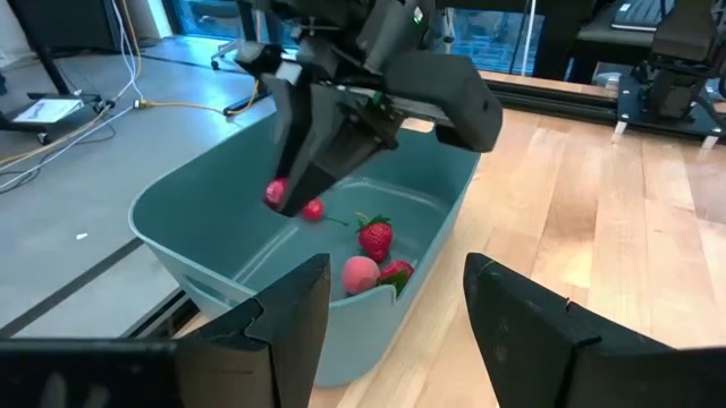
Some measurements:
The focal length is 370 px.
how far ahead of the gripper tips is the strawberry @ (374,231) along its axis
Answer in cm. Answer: 22.0 cm
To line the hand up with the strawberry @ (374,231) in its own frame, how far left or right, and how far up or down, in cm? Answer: left 0.3 cm, down 8.3 cm
